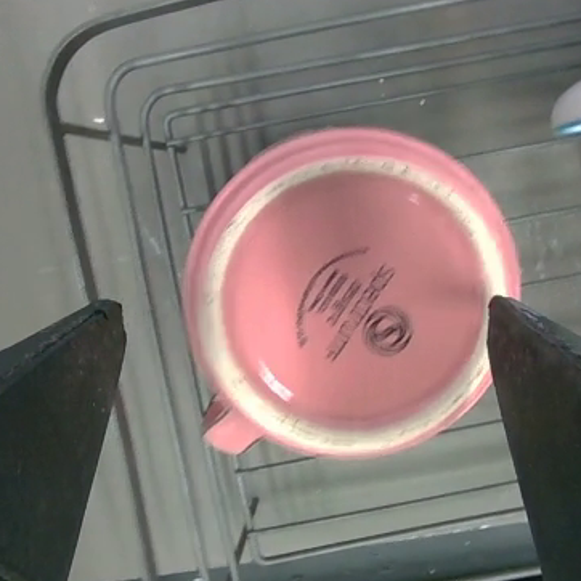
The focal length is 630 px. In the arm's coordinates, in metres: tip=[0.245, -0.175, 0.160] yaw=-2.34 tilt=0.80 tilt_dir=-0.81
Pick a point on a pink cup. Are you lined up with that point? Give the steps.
Pink cup: pixel (349, 260)
Where the gripper would land if lowered vertically: (302, 308)
Error right in the picture ≈ 0.012 m
Error up in the picture ≈ 0.012 m
Picture right, in the arm's axes = (cos(yaw), sin(yaw)) = (cos(-2.34), sin(-2.34)) = (-0.696, -0.718)
Picture up, in the arm's axes = (-sin(yaw), cos(yaw)) = (0.718, -0.696)
Move = error right × picture right + error up × picture up = 0.012 × (-0.696, -0.718) + 0.012 × (0.718, -0.696) = (0.000, -0.017) m
Goal = tip + move = (0.245, -0.175) + (0.000, -0.017) = (0.245, -0.192) m
Distance to move = √(0.000² + (-0.017)²) = 0.017 m
Lined up (within 0.02 m)? 0.017 < 0.02, so yes
